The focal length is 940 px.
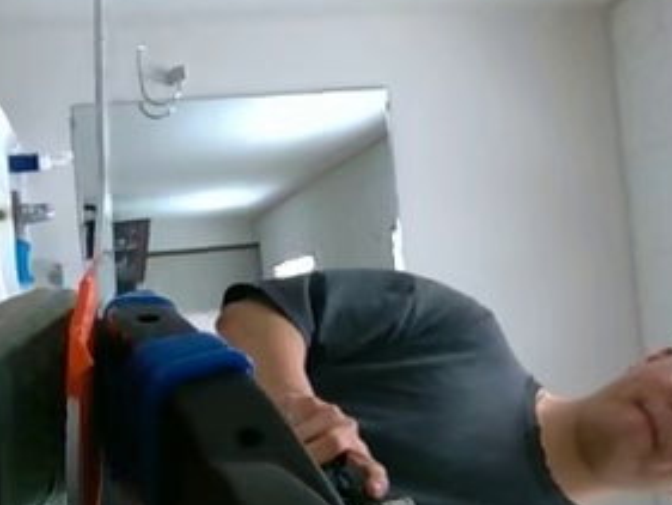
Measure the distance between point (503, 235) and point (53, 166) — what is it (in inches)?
50.64

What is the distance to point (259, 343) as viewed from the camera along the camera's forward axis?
1034 millimetres

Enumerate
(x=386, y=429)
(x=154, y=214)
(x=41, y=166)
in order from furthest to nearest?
(x=154, y=214), (x=41, y=166), (x=386, y=429)

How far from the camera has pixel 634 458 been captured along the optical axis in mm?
1111

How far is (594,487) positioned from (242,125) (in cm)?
187.4

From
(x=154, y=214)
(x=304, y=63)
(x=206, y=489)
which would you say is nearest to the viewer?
(x=206, y=489)

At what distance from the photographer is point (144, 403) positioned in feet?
0.30

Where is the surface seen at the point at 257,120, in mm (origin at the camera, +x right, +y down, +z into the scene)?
(-239, -386, 2789)

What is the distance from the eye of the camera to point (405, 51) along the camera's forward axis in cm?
279.6

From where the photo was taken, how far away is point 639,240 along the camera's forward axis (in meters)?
2.81

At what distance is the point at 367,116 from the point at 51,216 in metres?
0.98

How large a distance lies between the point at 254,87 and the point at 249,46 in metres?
0.12

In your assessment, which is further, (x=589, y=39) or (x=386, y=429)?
(x=589, y=39)

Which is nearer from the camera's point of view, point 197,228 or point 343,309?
point 343,309

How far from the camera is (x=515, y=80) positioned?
2.85 metres

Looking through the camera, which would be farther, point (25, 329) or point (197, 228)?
point (197, 228)

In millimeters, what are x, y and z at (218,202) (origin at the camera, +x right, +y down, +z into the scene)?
(-413, -174, 3264)

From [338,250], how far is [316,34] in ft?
2.33

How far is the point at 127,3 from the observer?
2.50 m

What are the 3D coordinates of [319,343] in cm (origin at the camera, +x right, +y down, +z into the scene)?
(-2.2, 10.6, 109.7)

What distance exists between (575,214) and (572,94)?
351 millimetres

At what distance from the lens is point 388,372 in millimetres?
1112

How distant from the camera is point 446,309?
1168 millimetres
